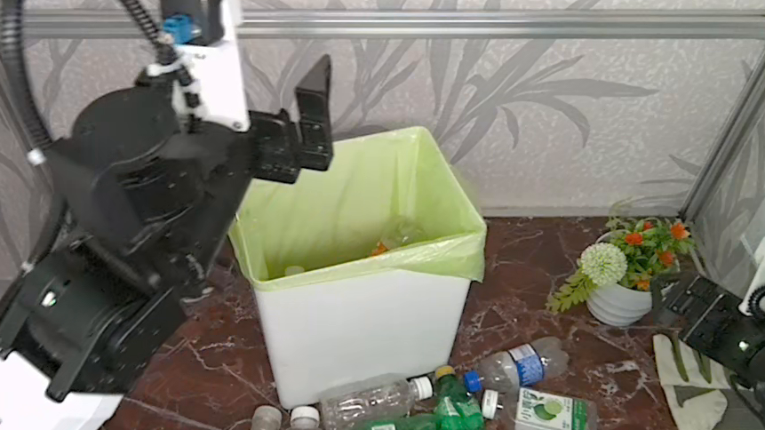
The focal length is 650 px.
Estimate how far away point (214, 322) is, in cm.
108.5
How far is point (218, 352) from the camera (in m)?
1.053
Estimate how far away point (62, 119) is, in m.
1.114
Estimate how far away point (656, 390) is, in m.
1.003
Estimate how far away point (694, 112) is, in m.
1.127
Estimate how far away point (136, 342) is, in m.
0.378
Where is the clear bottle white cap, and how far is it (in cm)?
(356, 402), 93.3 cm
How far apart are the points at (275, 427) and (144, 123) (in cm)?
66.6
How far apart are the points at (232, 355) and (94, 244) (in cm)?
65.7
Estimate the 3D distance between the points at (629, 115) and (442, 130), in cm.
32.1
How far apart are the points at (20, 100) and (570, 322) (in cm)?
94.2
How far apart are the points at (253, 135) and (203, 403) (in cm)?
63.3
